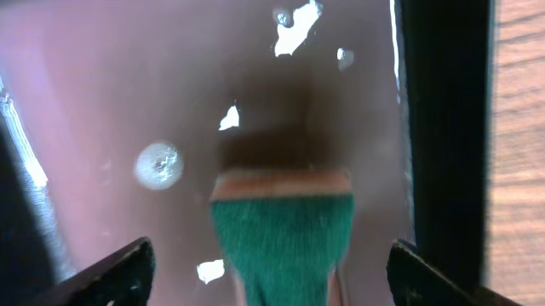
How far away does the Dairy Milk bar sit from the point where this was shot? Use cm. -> I can't spot any Dairy Milk bar.
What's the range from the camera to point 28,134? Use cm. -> 12 centimeters
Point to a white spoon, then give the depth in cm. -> There isn't a white spoon in this view.
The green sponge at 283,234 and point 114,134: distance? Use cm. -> 9 centimeters
